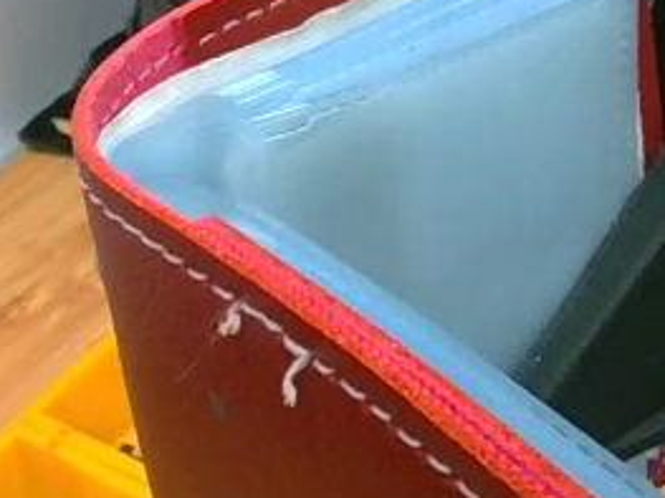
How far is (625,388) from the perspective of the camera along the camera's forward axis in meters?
0.15

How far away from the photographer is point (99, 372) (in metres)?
0.68

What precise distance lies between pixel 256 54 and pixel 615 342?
6.1 cm

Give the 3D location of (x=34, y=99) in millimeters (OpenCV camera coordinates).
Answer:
(-286, -142, 1032)

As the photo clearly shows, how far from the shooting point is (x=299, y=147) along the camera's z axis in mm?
115

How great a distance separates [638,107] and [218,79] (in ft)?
0.19

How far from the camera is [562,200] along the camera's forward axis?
0.463 ft

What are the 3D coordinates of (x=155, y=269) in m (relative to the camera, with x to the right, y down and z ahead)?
(-0.016, 0.002, 0.097)

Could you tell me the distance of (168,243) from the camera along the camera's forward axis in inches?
3.68

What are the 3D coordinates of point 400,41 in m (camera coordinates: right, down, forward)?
(0.007, -0.022, 0.121)

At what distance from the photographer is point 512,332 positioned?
144 millimetres

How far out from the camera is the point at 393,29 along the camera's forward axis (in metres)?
0.12

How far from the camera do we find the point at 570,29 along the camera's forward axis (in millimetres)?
132

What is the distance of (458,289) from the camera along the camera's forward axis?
5.36 inches

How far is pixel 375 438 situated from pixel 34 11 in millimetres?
993
